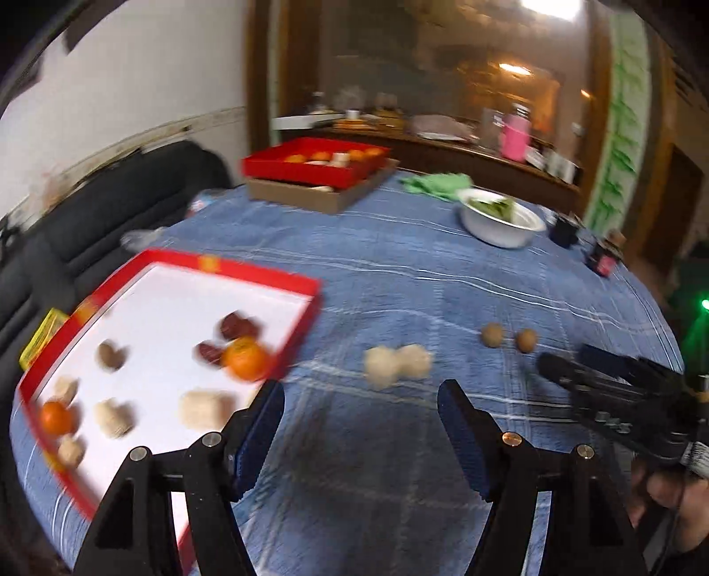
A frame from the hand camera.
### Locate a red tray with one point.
x=306, y=284

